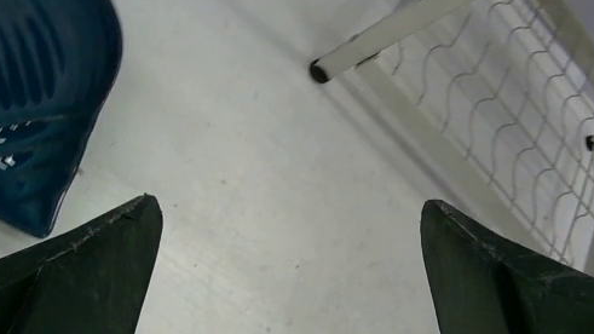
What is the lateral distance, with direction, from the gripper tips to the glossy ribbed dark blue plate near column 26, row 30 (meters)?
Just about 0.177 meters left.

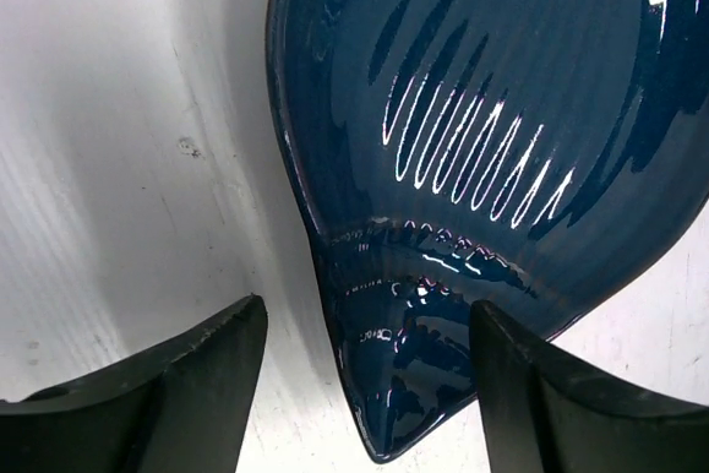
What is the lateral distance, with direction, from the gripper tips to the glossy ribbed dark blue plate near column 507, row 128 (meters)?
Just about 0.047 meters right.

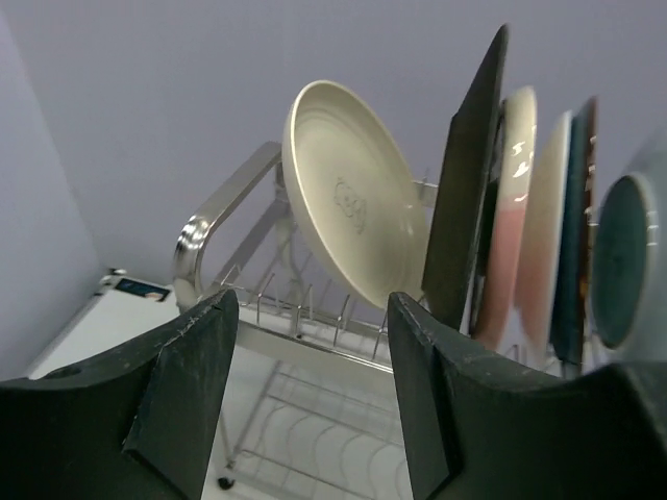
What is the lateral distance, with direction, from the gripper tips to the cream plate near column 360, row 216 (meters)?
Just about 0.034 meters right.

